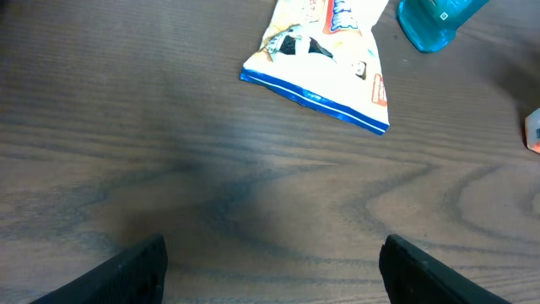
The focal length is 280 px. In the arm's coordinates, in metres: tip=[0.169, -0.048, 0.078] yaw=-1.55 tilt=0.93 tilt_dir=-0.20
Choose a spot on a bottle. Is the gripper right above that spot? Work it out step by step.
Bottle: at (432, 18)
Spot straight below the gripper: (229, 264)
Offset right in the image: about 0.202 m
Offset up in the image: about 0.255 m
Image right, in the arm's axes = (cos(yaw), sin(yaw)) = (cos(-1.55), sin(-1.55)) = (0.021, -1.000)
Image up, in the arm's axes = (-sin(yaw), cos(yaw)) = (1.000, 0.021)
Move = offset right * image right + offset up * image up = 0.202 * (0.021, -1.000) + 0.255 * (1.000, 0.021) = (0.259, -0.197) m
New position = tip + move = (0.169, -0.048) + (0.259, -0.197) = (0.428, -0.245) m
Length of the move = sqrt(0.259^2 + (-0.197)^2) = 0.325 m
Lined up (within 0.02 m)? 0.325 >= 0.02, so no
